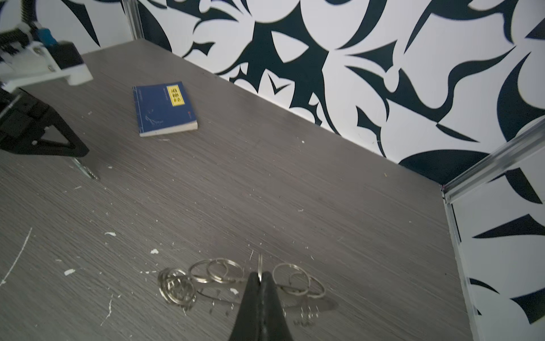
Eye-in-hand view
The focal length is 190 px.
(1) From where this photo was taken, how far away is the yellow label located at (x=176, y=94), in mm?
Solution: 529 mm
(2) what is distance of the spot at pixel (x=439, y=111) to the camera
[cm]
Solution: 48.2 cm
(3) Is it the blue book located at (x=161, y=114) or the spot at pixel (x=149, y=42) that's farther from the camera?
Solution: the spot at pixel (x=149, y=42)
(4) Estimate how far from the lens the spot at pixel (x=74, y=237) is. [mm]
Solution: 291 mm
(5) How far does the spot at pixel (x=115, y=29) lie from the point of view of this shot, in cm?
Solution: 69.3 cm
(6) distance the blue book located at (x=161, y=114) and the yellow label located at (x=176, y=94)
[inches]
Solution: 3.5 in
